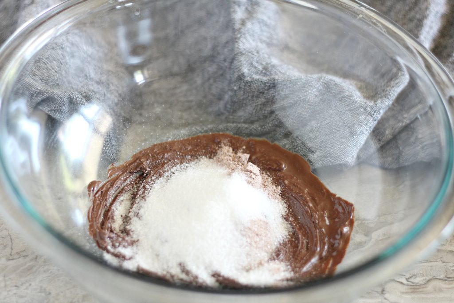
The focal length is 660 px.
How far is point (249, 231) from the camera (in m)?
0.34
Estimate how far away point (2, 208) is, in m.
0.30
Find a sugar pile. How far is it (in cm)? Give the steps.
Position in the image: (211, 225)
Edge pixels: (114, 226), (284, 221)
Apparent size = sqrt((284 - 114)^2 + (226 - 221)^2) = 170 px
Physical size: about 8.7 cm
Depth = focal length * physical size / apparent size = 660 * 8.7 / 170 = 33.8 cm
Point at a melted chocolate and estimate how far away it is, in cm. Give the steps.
Position in the image: (278, 163)
Edge pixels: (91, 182), (353, 222)
Apparent size = sqrt((353 - 91)^2 + (222 - 182)^2) = 265 px
Physical size: about 14.5 cm
Depth = focal length * physical size / apparent size = 660 * 14.5 / 265 = 36.1 cm
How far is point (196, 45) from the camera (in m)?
0.42
